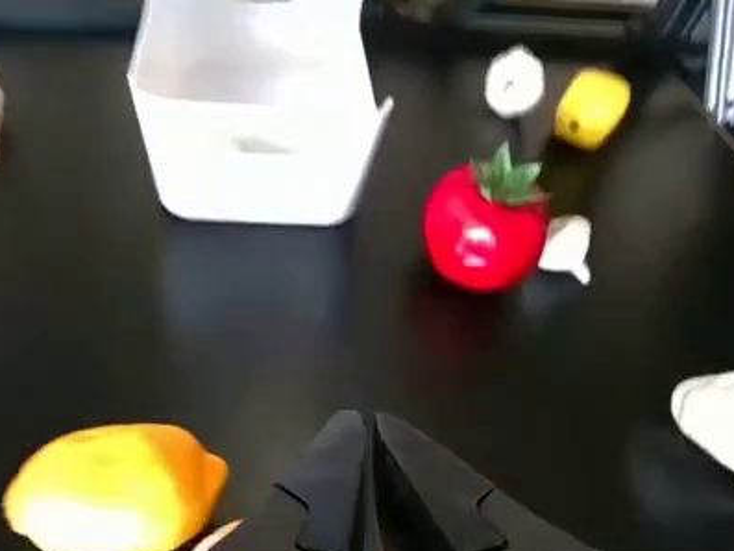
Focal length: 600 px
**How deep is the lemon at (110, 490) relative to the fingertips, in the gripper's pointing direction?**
approximately 0.083 m

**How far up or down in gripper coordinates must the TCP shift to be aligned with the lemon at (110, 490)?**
down: 0.068 m

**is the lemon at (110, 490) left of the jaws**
yes

